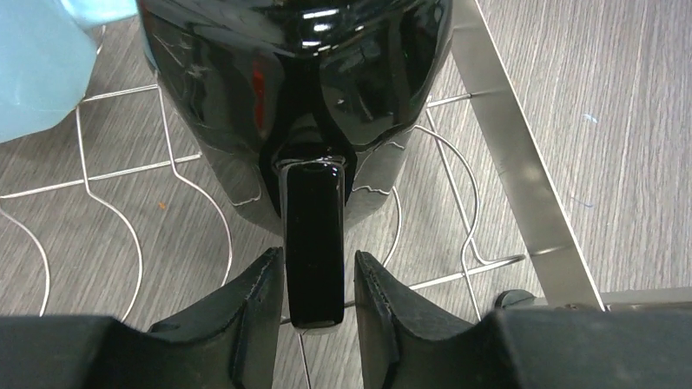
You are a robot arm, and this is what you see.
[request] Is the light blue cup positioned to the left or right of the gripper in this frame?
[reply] Left
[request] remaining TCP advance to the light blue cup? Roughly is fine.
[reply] 52 millimetres
